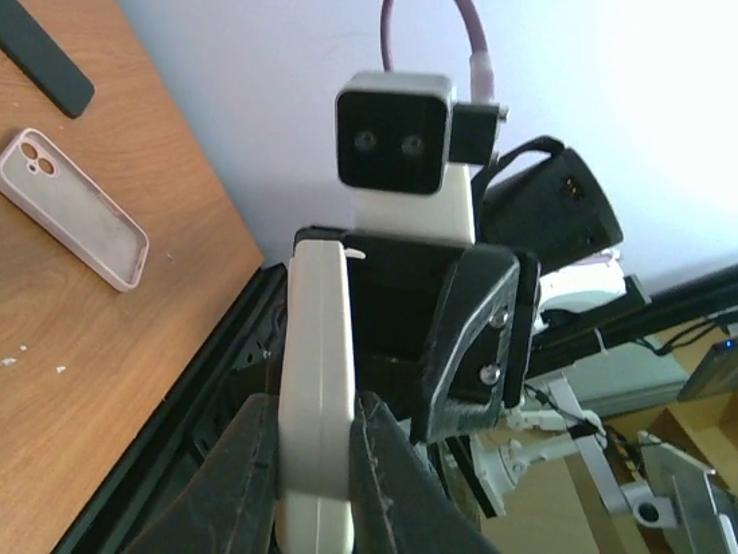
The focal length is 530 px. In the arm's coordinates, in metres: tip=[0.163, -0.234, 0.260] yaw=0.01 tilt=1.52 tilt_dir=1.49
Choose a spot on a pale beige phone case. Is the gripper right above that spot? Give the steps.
Pale beige phone case: pixel (34, 174)
Where the gripper would land: left of the image
Offset right in the image ≈ -0.035 m, ignoring height (the point only appears right of the landing spot because of the viewpoint)
Offset up in the image ≈ 0.323 m
Image right, in the arm's axes = (cos(yaw), sin(yaw)) = (cos(0.01), sin(0.01)) = (1.000, 0.010)
Image up, in the arm's axes = (-sin(yaw), cos(yaw)) = (-0.010, 1.000)
Move = offset right · image right + offset up · image up = -0.035 · (1.000, 0.010) + 0.323 · (-0.010, 1.000) = (-0.038, 0.323) m
New position = tip + move = (0.163, -0.234) + (-0.038, 0.323) = (0.125, 0.089) m
Distance to move = √((-0.038)² + 0.323²) = 0.325 m
Lined up (within 0.02 m)? 0.325 ≥ 0.02, so no
